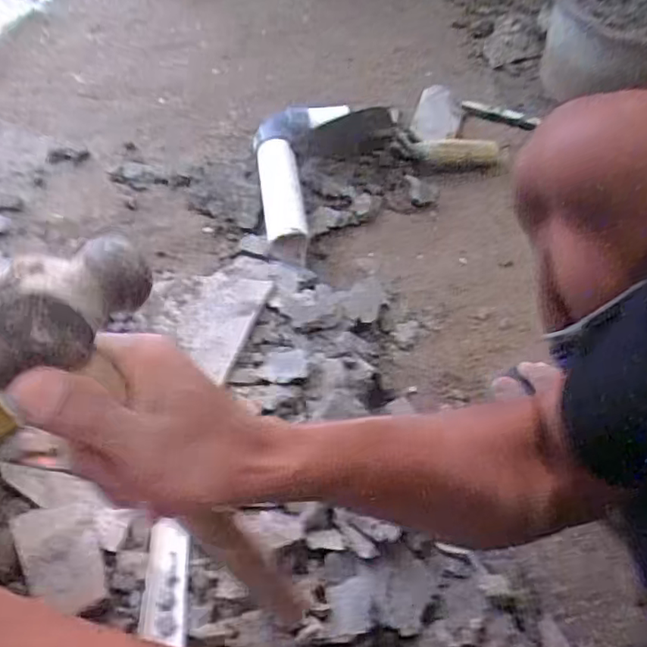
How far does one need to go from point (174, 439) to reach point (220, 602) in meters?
0.303

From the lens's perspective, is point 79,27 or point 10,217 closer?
point 10,217

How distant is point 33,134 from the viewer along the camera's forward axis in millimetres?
791

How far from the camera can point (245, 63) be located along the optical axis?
0.897 meters

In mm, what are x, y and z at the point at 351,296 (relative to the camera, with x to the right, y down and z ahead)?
(32, -31, 678)

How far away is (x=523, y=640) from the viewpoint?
1.761 feet

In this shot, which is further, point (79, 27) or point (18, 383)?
point (79, 27)

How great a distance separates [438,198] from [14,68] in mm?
651

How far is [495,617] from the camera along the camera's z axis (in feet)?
1.772

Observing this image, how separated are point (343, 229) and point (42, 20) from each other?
0.598 metres

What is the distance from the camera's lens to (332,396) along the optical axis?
0.570 m

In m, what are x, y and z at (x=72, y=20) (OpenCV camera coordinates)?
(-0.393, -0.475, 0.930)

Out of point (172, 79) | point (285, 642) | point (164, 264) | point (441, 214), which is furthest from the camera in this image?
point (172, 79)

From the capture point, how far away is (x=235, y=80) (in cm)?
88.4

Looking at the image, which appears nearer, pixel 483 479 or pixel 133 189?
pixel 483 479

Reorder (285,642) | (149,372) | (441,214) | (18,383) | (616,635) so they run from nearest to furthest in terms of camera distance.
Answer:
(18,383), (149,372), (285,642), (616,635), (441,214)

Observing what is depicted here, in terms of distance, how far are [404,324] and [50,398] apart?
20.37 inches

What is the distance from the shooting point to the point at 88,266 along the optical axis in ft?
0.711

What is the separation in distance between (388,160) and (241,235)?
22.5 cm

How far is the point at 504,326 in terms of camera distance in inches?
27.94

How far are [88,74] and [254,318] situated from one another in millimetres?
518

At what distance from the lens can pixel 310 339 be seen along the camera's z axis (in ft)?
2.078

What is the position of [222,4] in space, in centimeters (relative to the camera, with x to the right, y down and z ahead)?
(-18.3, -57.6, 107.3)
